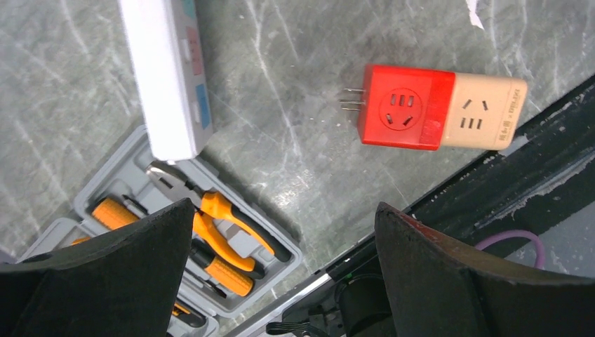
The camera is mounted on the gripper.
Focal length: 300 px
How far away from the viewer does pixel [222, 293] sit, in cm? About 33.0 cm.
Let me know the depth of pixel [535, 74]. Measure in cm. About 27.9 cm.
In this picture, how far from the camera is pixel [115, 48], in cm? About 25.7 cm.
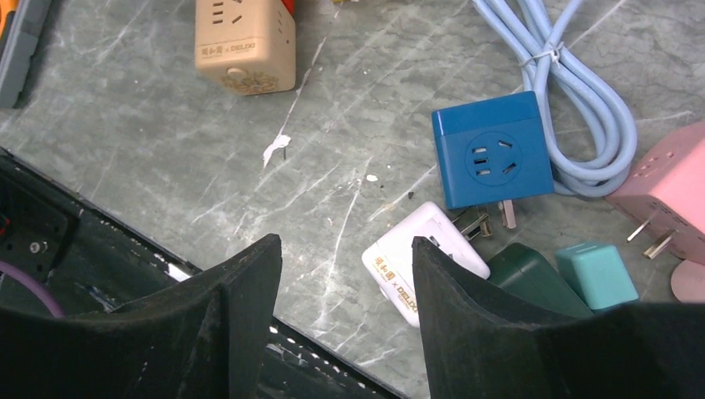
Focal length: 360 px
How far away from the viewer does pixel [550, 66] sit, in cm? About 22.4 cm.
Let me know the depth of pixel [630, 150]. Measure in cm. About 20.4 cm.
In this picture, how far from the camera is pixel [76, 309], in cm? About 32.4 cm.
